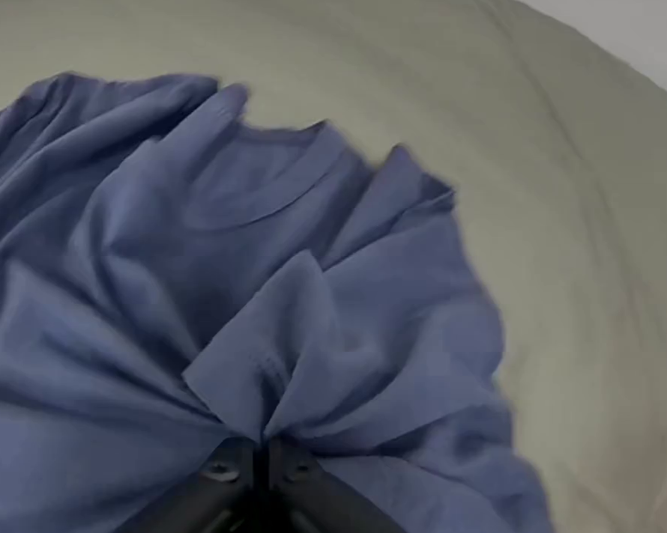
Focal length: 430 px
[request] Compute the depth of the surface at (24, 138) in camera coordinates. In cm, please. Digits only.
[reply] 19.3
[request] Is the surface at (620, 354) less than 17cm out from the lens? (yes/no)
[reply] No.
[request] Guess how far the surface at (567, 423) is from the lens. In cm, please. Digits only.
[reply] 20.6
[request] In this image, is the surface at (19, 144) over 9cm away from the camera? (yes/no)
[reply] Yes.
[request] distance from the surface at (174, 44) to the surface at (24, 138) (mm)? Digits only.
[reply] 160
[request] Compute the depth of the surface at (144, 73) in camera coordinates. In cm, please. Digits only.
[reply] 26.9
